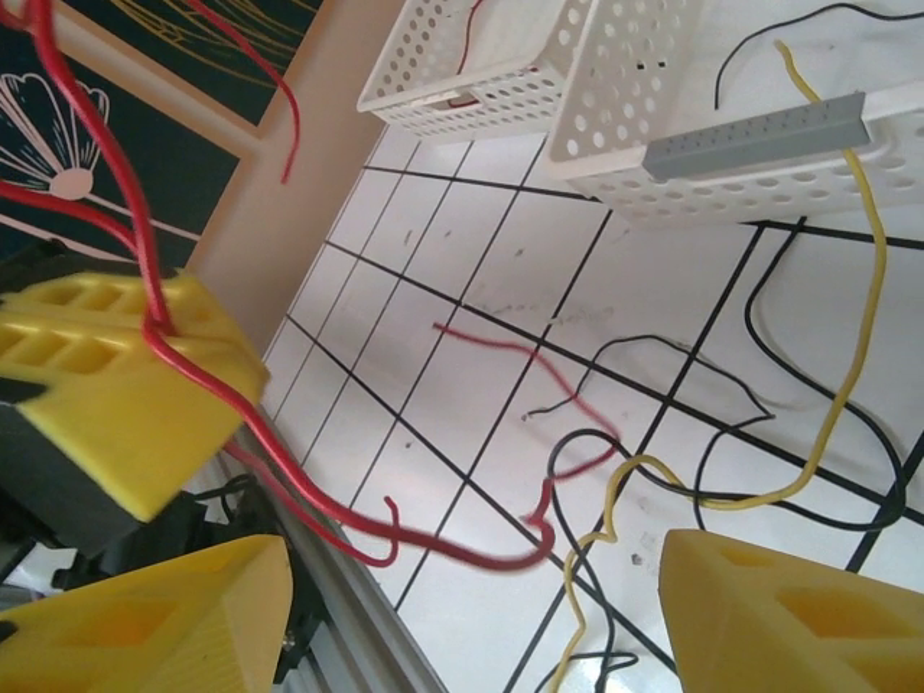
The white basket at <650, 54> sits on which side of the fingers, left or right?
right
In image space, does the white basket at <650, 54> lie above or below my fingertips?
above
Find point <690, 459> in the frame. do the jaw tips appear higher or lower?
lower
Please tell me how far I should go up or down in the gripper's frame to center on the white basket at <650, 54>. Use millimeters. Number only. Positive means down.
-81
